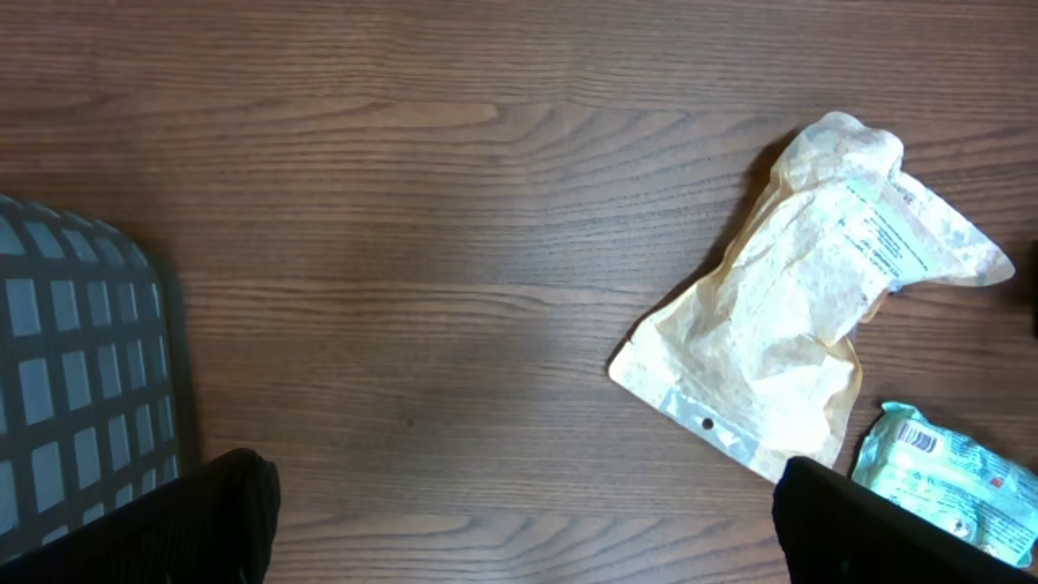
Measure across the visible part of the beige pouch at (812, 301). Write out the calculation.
True size ≈ 21.0 cm
Edge pixels: (691, 430), (923, 185)
Apparent size = sqrt((923 - 691)^2 + (430 - 185)^2) = 337 px
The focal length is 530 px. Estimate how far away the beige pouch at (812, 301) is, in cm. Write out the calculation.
Distance from the camera = focal length * true size / apparent size = 530 * 21.0 / 337 = 33.0 cm
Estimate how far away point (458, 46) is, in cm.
35.7
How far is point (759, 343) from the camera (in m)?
0.330
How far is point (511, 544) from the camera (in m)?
0.368
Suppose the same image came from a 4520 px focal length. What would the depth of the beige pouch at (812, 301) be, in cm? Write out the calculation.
Distance from the camera = focal length * true size / apparent size = 4520 * 21.0 / 337 = 281.7 cm
